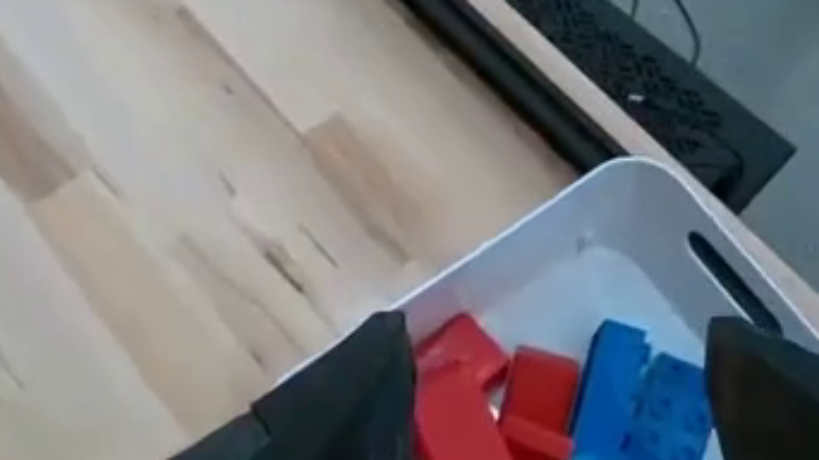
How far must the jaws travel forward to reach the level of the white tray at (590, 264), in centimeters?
25.5 cm
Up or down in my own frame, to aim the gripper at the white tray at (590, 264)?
down
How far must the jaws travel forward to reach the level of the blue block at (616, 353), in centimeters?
19.6 cm
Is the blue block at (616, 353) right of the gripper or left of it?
right
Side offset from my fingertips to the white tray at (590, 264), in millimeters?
right 38 mm
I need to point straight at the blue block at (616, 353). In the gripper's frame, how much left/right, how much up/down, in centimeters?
right 4.3 cm / down 11.8 cm
